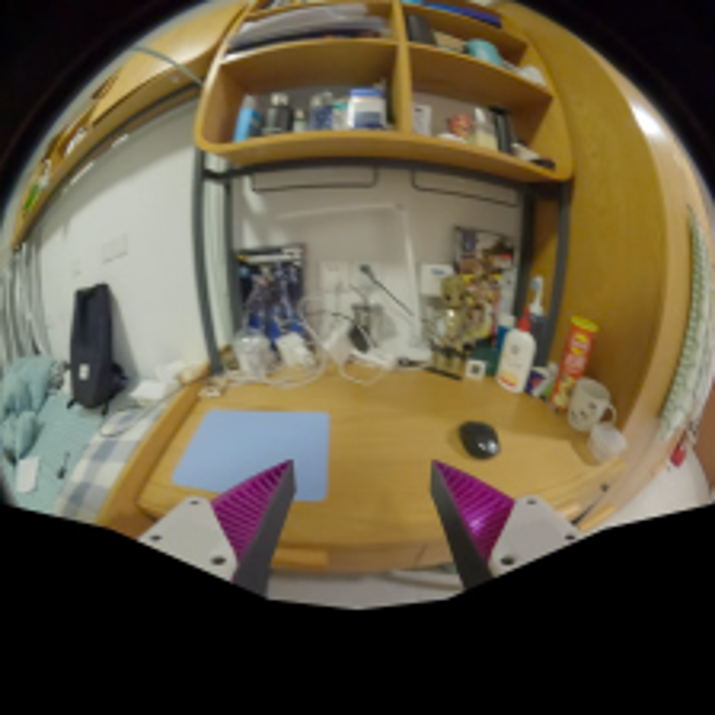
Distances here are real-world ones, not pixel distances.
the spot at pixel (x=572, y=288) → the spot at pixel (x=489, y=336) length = 12.4 inches.
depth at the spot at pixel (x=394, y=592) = 28.8 inches.
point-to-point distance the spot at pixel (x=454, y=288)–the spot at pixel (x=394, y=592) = 41.1 inches.
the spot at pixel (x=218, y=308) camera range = 30.7 inches.
